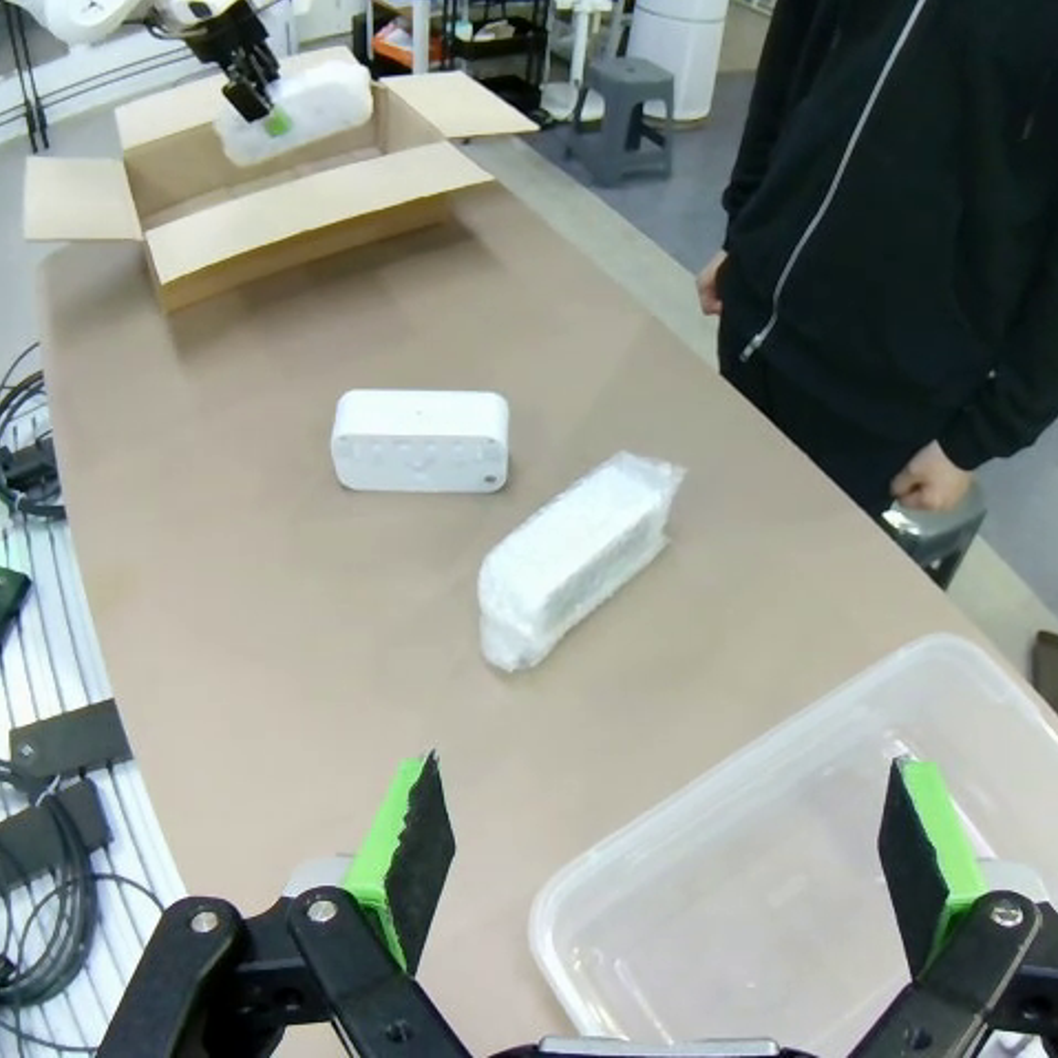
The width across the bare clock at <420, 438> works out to 7.9cm.
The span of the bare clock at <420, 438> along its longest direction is 13.2cm.
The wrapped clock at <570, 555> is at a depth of 51.4cm.
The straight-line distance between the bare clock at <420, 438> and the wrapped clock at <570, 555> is 15.8cm.
